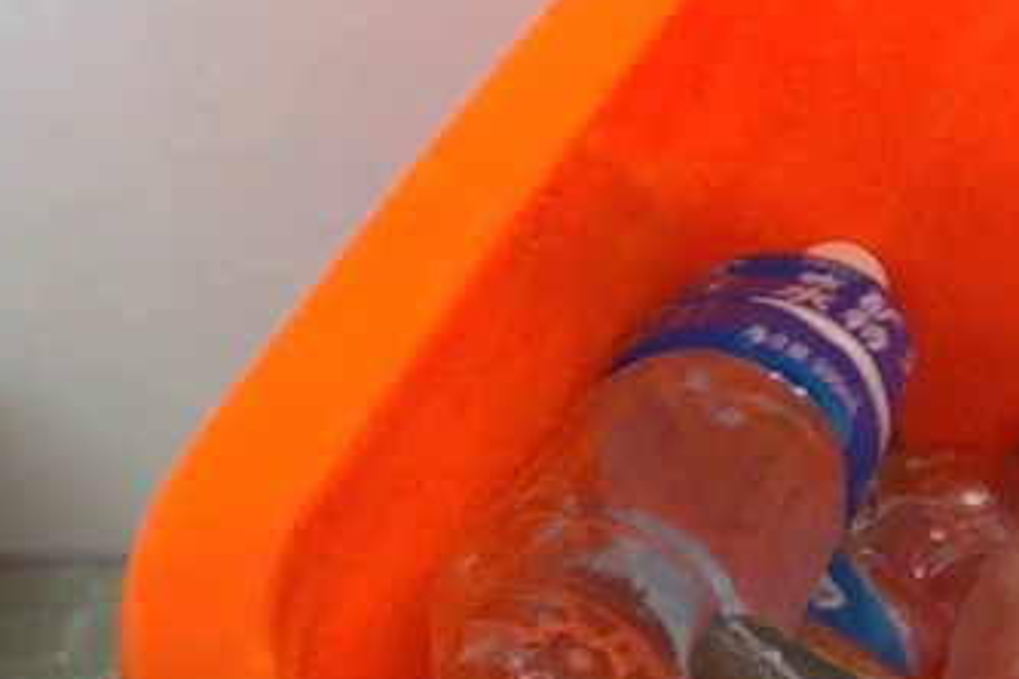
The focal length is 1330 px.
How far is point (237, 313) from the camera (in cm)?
45.0
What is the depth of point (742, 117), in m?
0.307
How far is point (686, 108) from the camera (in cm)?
25.5
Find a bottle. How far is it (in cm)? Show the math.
Location: (671, 518)
Endpoints: (571, 426), (802, 606)
Size in pixels = √((802 - 571)² + (606 - 426)²) = 293 px
Real size ≈ 5.9 cm
Distance from the camera = focal length × real size / size in pixels = 1330 × 5.9 / 293 = 26.8 cm
